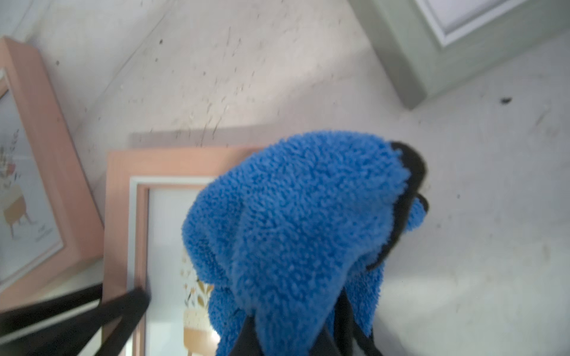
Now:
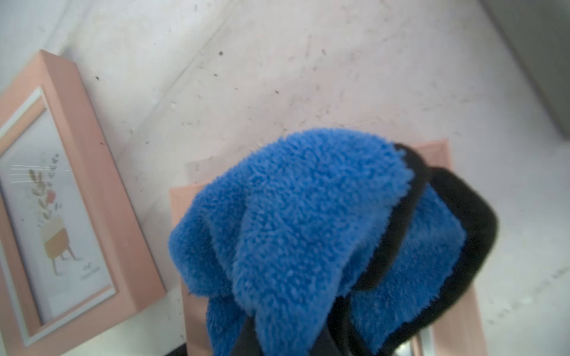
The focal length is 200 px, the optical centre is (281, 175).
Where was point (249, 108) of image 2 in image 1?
[182, 87]
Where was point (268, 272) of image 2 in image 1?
moved
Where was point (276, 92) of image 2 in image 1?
[204, 73]
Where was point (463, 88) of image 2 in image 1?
[338, 69]
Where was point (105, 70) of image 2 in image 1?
[65, 56]
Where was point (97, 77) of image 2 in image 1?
[57, 63]
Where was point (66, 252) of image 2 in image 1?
[23, 217]
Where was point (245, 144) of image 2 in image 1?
[179, 117]
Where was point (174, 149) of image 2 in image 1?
[121, 124]
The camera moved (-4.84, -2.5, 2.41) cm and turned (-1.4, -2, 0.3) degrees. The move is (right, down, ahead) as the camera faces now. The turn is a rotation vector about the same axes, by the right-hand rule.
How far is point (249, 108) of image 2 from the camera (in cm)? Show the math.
Match in image 1: (182, 87)
Lens distortion: small, but non-square pixels can throw off triangulation
Estimated depth ≈ 12.5 cm
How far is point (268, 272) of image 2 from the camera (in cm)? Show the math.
Match in image 1: it moved, so can't triangulate
Estimated depth ≈ 6.0 cm
